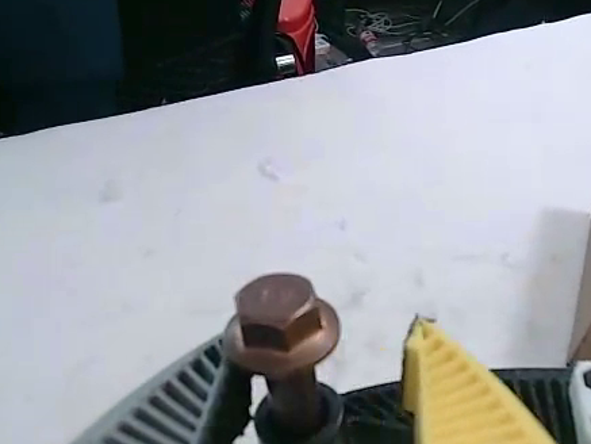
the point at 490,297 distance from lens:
40.1 cm
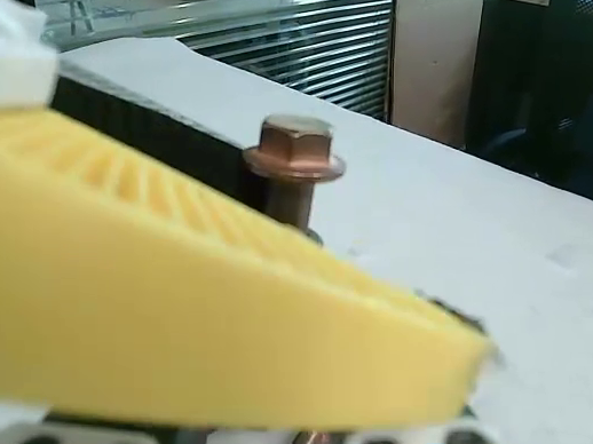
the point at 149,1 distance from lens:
106.7 cm
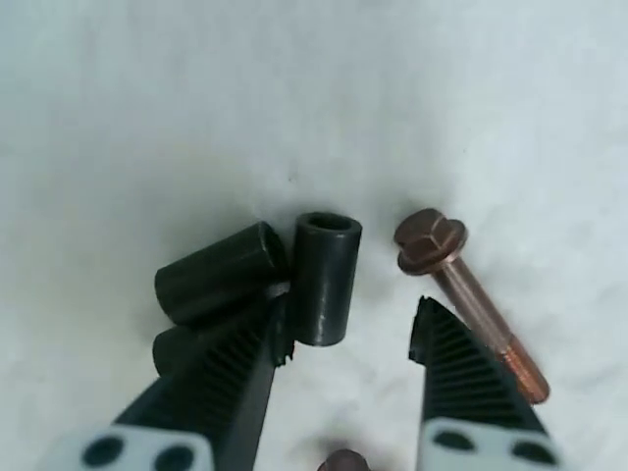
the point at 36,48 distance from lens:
11.8 cm
